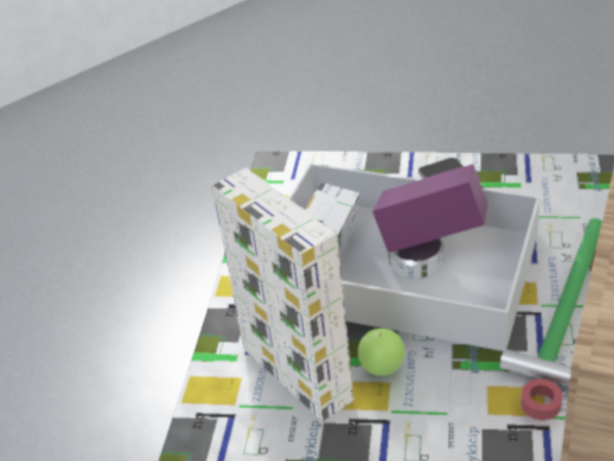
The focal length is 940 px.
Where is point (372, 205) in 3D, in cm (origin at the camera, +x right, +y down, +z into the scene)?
(10.9, -4.2, 156.1)

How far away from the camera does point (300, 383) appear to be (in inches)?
48.79

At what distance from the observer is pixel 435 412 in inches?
48.45

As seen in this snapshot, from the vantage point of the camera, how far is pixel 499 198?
1458 mm

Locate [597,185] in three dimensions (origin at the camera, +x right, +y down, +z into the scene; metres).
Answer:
(0.490, -0.075, 1.558)

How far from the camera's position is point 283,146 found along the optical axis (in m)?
2.971

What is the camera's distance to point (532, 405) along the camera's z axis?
119.9cm

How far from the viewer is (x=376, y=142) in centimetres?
294.1

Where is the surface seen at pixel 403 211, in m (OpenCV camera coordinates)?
(0.139, -0.028, 1.355)

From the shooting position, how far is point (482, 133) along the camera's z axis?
2.930 metres

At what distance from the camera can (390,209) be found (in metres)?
1.359

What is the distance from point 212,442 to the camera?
4.045ft
